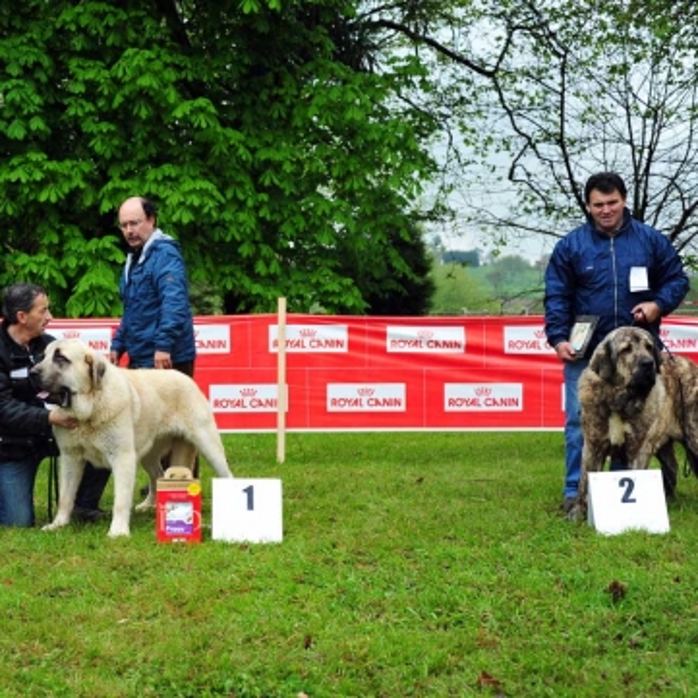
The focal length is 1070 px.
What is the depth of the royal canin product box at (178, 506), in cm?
593.0
